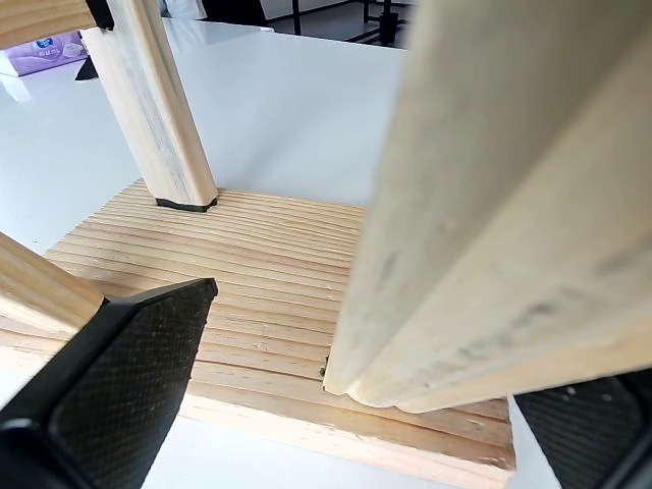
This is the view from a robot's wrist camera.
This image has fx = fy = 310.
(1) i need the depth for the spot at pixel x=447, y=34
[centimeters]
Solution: 3.7 cm or so.
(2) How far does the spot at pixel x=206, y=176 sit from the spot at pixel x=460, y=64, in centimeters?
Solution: They're about 19.6 cm apart.
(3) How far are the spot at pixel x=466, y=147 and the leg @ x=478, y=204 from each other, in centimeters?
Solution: About 0.8 cm apart.
